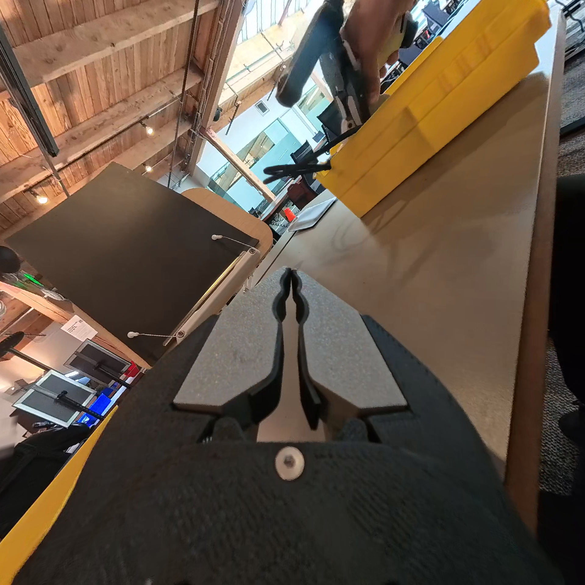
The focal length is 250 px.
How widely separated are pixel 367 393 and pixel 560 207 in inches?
12.52

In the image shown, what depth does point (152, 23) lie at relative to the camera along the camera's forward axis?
9.818ft

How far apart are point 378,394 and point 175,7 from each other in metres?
5.095

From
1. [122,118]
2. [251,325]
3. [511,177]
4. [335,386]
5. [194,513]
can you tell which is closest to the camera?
[194,513]

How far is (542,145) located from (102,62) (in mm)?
4794

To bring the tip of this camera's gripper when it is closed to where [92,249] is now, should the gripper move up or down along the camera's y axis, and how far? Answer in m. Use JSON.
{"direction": "up", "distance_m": 0.069}

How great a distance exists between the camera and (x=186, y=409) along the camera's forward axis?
6.4cm

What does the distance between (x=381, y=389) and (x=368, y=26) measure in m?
0.438

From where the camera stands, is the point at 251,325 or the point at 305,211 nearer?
the point at 251,325

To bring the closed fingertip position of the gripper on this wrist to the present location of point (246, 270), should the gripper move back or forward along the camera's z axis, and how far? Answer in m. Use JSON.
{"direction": "forward", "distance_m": 0.299}

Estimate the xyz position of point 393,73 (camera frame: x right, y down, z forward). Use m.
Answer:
(1.853, -4.010, 4.502)

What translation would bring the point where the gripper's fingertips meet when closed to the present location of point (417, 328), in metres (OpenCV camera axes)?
(0.089, 0.040, 0.021)

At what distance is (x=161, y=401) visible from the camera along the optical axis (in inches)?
2.57

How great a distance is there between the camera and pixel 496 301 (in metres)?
0.145

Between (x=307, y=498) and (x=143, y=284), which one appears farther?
(x=143, y=284)

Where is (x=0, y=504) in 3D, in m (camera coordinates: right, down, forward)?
(-1.614, 1.171, 1.356)

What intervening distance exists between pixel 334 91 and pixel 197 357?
46.3 cm

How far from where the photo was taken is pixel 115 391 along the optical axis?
95.60 inches

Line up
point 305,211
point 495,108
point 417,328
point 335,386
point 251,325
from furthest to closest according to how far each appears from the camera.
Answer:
1. point 305,211
2. point 495,108
3. point 417,328
4. point 251,325
5. point 335,386

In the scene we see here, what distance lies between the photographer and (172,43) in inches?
150.74

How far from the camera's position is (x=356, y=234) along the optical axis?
384 mm

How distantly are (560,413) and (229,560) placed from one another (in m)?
0.960

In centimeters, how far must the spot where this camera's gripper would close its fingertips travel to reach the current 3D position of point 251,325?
6.9

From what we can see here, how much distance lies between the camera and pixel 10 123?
9.039 ft

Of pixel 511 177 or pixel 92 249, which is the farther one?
pixel 92 249

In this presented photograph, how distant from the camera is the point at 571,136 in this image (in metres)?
1.243

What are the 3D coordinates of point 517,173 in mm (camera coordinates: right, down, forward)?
(186, -98, 203)
